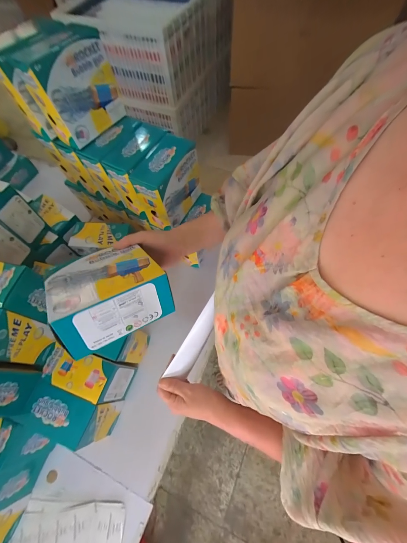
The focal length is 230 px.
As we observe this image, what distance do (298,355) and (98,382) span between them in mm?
435

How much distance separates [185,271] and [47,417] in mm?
484

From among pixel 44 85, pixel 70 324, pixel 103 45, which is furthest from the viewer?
pixel 103 45

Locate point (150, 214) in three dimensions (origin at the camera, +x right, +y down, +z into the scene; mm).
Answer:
(-139, -150, 601)

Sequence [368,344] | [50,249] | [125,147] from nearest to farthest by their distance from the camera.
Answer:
[368,344] < [125,147] < [50,249]

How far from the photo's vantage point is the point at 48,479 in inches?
21.46

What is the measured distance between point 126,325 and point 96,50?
1.860ft

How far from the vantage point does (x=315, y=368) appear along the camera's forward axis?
19.3 centimetres

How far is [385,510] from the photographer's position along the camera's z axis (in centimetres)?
23.4

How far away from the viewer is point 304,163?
0.726 feet

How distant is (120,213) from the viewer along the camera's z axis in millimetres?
715

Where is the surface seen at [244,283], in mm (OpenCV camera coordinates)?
(47, 13, 264)

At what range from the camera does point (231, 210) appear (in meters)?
0.454

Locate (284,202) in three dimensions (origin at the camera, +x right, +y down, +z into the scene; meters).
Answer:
(0.083, -0.070, 0.236)

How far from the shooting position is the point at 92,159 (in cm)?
53.9

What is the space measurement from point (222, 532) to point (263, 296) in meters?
1.340

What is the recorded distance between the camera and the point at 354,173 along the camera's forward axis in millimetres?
181

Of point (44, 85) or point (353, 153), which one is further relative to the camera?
point (44, 85)

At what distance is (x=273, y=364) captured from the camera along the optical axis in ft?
0.746

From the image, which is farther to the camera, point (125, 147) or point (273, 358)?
point (125, 147)

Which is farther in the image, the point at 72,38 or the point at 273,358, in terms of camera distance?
the point at 72,38

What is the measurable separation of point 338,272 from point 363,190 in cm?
6.4

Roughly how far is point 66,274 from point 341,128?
0.399 metres
